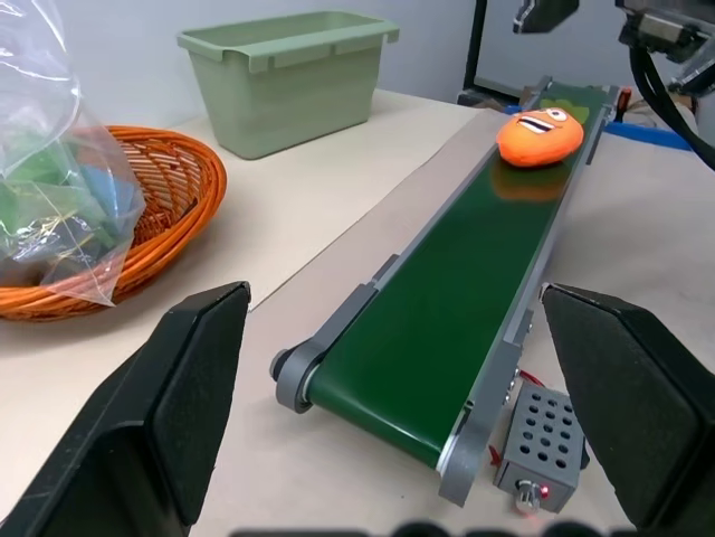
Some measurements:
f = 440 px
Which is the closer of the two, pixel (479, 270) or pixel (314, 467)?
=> pixel (314, 467)
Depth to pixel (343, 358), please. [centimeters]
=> 24.4 centimetres
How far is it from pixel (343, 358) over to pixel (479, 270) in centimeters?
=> 12.1 centimetres
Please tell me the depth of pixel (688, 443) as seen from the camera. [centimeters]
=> 6.0 centimetres
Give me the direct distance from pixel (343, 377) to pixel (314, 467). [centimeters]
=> 6.6 centimetres
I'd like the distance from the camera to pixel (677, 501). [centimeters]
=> 6.4 centimetres
